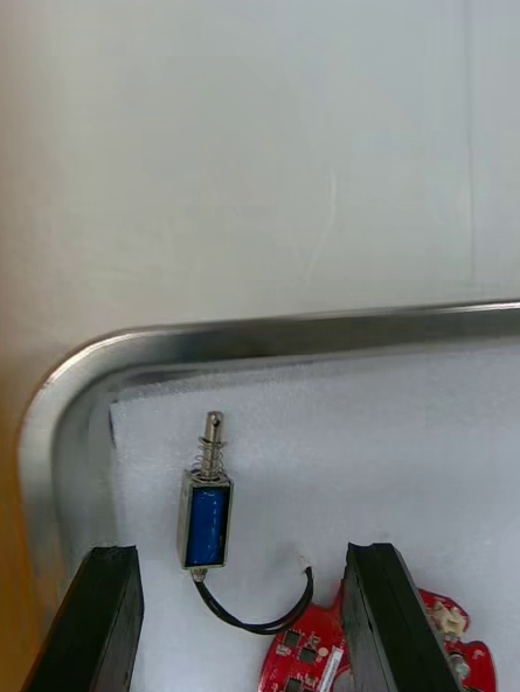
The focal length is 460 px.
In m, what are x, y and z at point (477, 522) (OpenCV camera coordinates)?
(0.088, 0.072, 0.188)

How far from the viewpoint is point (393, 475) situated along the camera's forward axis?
180 millimetres

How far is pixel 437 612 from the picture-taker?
0.174 meters

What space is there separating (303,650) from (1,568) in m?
0.116

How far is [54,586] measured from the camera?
13.4 cm

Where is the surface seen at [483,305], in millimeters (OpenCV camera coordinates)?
(72, -13, 150)

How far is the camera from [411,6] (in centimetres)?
16.7

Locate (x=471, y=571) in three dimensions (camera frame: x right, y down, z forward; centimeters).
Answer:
(8.7, 9.3, 19.0)

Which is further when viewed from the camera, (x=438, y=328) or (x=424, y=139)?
(x=424, y=139)

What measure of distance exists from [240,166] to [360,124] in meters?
0.047

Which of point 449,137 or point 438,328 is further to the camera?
point 449,137

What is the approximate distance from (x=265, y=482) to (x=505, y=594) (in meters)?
0.117

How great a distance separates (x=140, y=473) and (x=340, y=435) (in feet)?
0.244

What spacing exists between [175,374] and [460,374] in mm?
110

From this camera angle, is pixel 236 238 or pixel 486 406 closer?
pixel 236 238

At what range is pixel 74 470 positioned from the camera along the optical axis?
13.9 cm

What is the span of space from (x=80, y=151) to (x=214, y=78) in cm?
5.2

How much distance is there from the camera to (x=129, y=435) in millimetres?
160

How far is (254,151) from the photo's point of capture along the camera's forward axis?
161mm

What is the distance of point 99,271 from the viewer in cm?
15.6

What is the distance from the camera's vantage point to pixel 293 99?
6.38 inches
